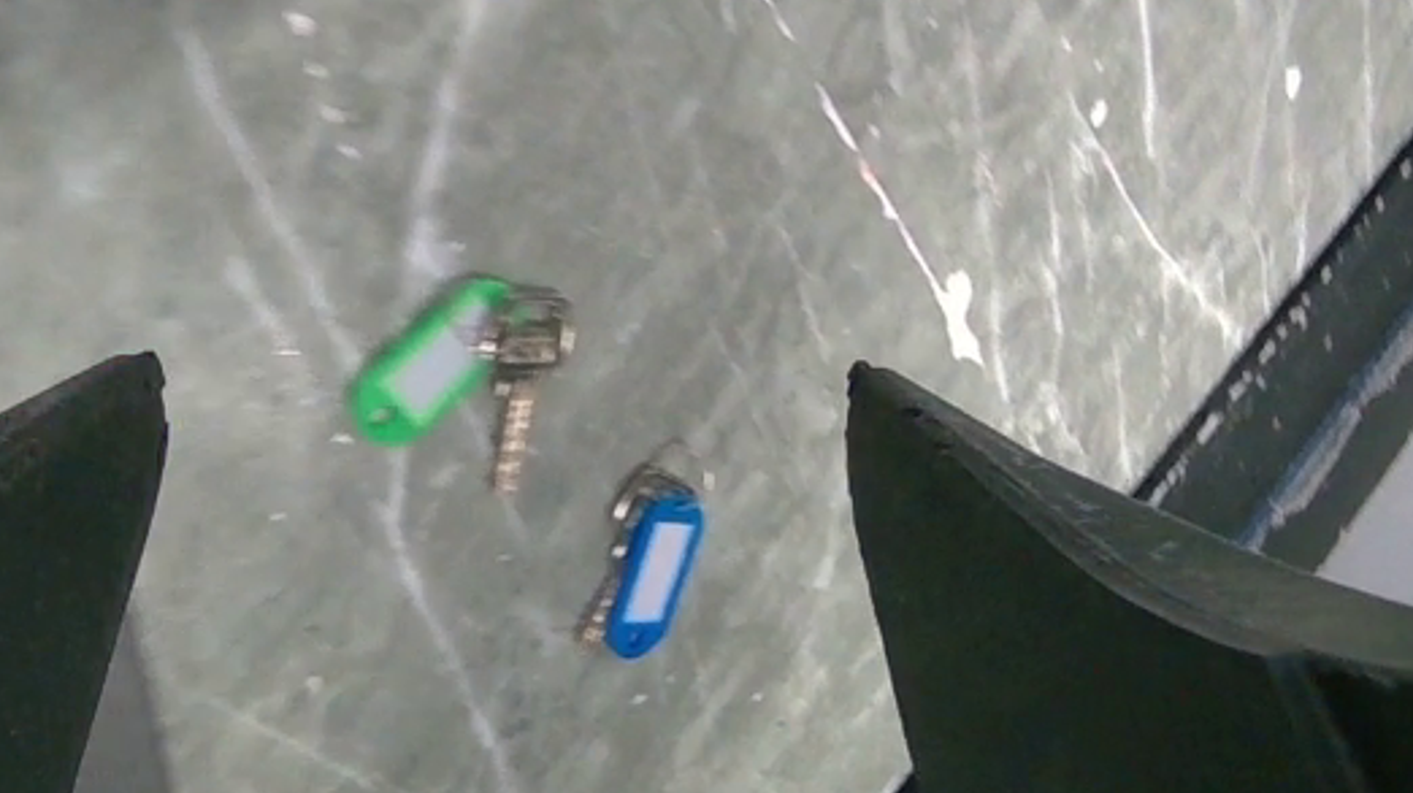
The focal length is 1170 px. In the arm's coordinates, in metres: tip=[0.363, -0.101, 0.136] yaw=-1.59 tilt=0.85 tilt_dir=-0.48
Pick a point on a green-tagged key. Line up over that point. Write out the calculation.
Green-tagged key: pixel (429, 369)
Spot straight below the gripper: (268, 250)
Gap right in the image ≈ 0.037 m
Gap up in the image ≈ -0.030 m
Image right, in the arm's axes = (cos(yaw), sin(yaw)) = (cos(-1.59), sin(-1.59)) = (-0.019, -1.000)
Image up, in the arm's axes = (-sin(yaw), cos(yaw)) = (1.000, -0.019)
Move = gap right * image right + gap up * image up = 0.037 * (-0.019, -1.000) + (-0.030) * (1.000, -0.019) = (-0.031, -0.036) m
Goal = tip + move = (0.363, -0.101) + (-0.031, -0.036) = (0.332, -0.137) m
Distance to move = sqrt((-0.031)^2 + (-0.036)^2) = 0.048 m
Lined up to begin with (within 0.02 m)? 0.048 >= 0.02, so no
